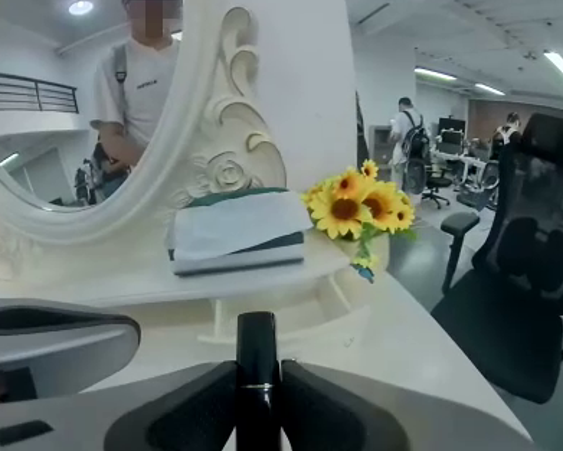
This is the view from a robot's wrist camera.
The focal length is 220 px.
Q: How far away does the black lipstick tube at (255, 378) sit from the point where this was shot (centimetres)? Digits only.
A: 9.0
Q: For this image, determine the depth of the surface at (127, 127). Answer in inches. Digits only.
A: 10.6
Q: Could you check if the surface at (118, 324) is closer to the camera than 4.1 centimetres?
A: no
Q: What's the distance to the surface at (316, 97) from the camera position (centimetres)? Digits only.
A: 33.9
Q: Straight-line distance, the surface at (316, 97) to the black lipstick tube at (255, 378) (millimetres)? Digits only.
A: 384
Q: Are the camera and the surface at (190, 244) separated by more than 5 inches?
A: yes
